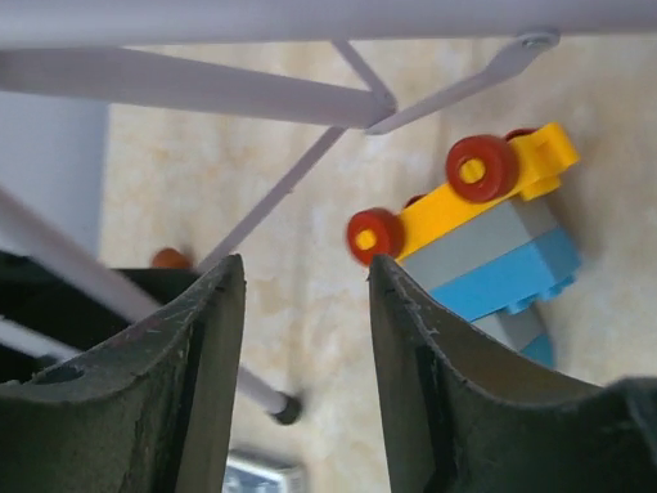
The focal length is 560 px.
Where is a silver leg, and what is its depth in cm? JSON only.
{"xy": [118, 75], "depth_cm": 17.0}
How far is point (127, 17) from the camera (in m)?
0.128
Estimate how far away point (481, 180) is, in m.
0.214
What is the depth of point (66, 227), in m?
0.675
